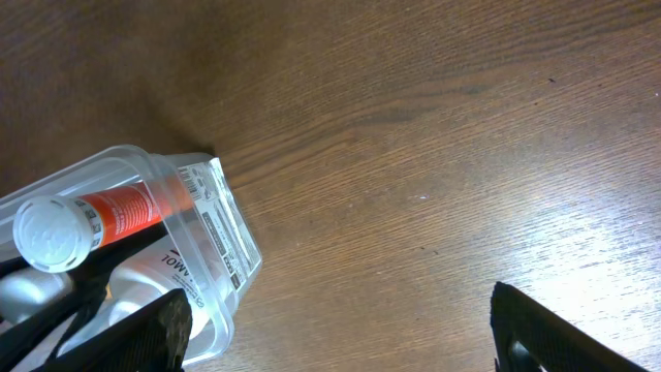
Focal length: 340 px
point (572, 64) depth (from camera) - 0.23 metres
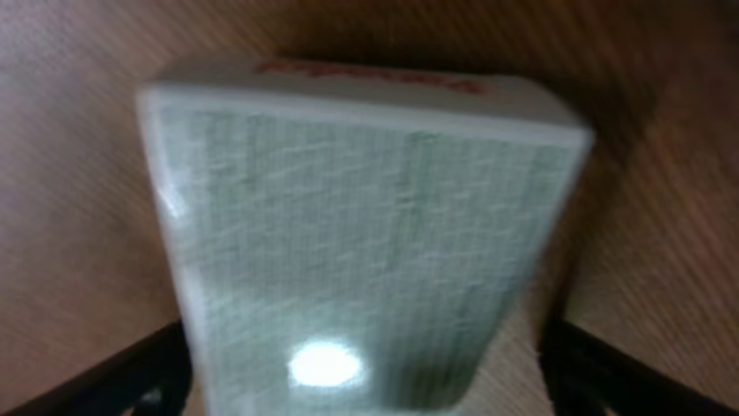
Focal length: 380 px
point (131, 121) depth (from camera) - 0.07 metres
